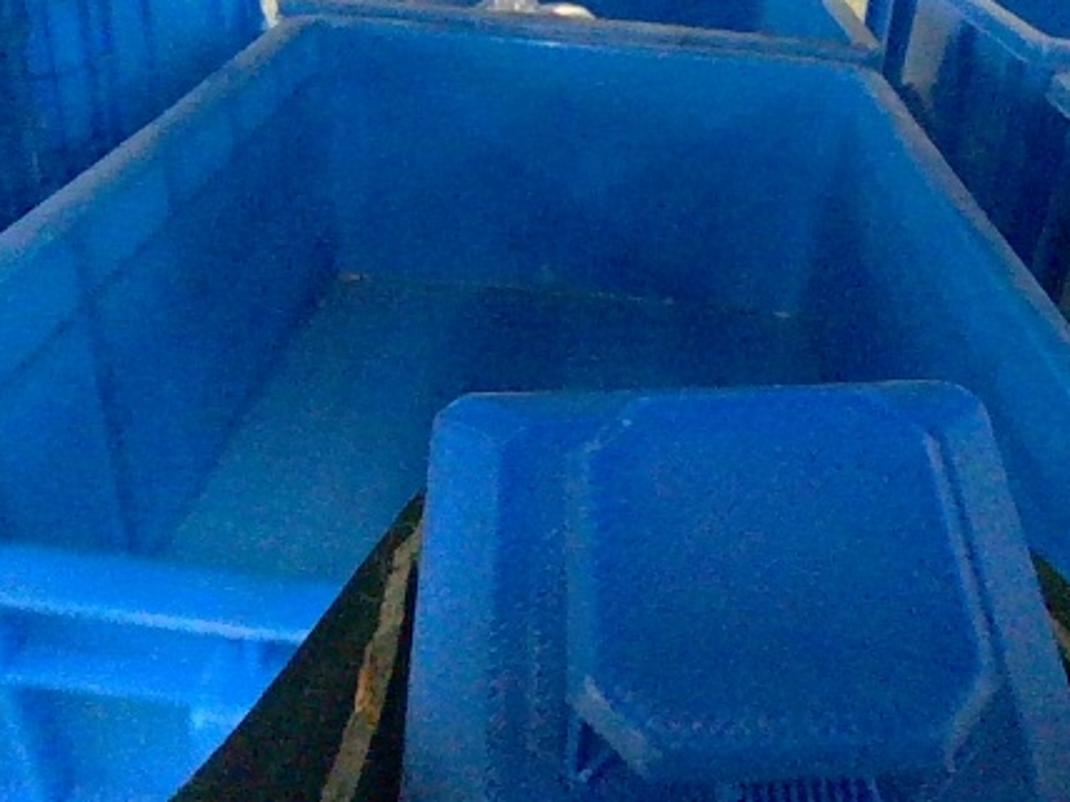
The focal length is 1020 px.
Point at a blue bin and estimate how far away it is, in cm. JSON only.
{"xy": [668, 680], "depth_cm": 6.4}
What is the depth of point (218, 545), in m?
0.411
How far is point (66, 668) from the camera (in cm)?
19.1
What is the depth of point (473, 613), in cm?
7.1
